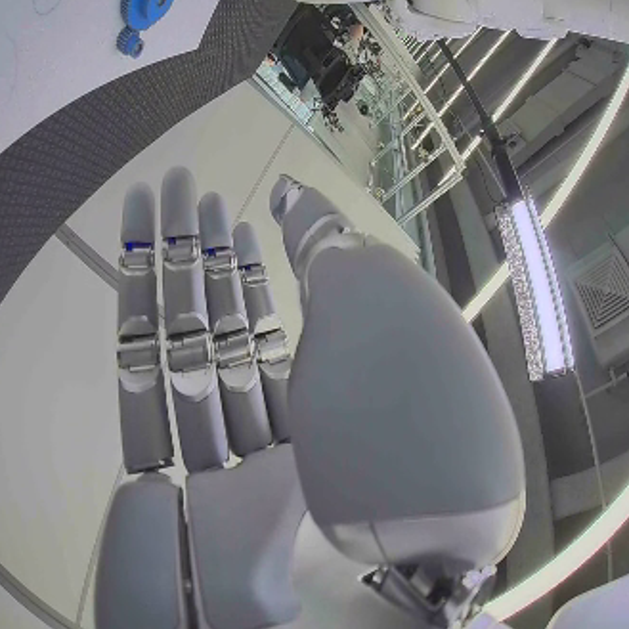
(1) I'd like to know how much farther point (x=230, y=67) is than point (x=148, y=33) from where the camera is.
Solution: around 0.28m
(2) I'd like to know how much farther point (x=289, y=69) is than point (x=281, y=134) from where the camera is.
Solution: around 0.42m
(3) I'd like to know how much farther point (x=498, y=308) is than point (x=303, y=33) from where the camera is.
Solution: around 0.95m
